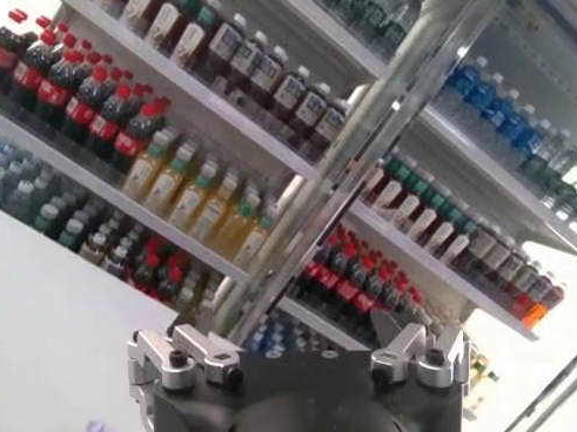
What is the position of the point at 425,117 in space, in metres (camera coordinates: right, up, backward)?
(0.411, 0.294, -1.187)

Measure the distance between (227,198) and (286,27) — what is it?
58.9 cm

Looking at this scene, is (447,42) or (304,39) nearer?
(447,42)

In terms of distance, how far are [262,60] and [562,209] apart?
109.9 centimetres

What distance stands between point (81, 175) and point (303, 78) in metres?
0.646

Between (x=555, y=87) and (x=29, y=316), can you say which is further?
(x=555, y=87)

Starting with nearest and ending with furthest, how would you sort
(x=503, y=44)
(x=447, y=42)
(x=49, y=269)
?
(x=49, y=269) → (x=447, y=42) → (x=503, y=44)

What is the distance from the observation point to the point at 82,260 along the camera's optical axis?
516 mm

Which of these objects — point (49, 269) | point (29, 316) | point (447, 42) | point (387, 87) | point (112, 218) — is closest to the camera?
point (29, 316)

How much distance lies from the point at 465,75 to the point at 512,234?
82.1cm

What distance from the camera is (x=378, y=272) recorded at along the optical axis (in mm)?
1241

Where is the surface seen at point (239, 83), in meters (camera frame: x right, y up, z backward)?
(-0.135, 0.357, -1.049)

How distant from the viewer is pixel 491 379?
4.463ft

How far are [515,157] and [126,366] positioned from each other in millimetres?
1282

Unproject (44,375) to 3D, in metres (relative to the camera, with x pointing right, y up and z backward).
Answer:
(-0.222, -0.144, -0.337)

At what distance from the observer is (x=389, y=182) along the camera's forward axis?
1.171m

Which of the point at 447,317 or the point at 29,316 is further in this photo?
the point at 447,317

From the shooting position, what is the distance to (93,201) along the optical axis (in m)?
1.198

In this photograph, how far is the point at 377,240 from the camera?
1552 mm

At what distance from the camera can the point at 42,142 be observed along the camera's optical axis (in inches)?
36.99

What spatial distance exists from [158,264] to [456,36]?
0.983 metres

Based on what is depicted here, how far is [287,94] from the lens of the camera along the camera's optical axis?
42.02 inches

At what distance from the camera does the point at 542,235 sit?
61.67 inches
